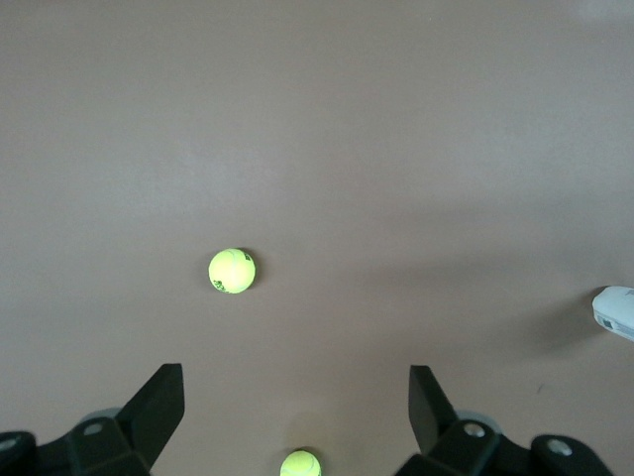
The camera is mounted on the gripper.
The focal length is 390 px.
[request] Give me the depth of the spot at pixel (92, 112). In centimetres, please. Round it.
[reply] 58 centimetres
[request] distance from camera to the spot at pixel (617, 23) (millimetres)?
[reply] 565 millimetres
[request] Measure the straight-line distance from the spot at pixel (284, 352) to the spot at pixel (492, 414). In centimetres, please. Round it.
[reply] 37 centimetres
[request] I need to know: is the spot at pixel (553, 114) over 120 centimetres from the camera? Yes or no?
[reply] No
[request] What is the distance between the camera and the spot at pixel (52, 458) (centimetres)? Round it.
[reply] 10 centimetres
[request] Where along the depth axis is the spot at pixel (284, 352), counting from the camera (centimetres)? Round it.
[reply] 63 centimetres
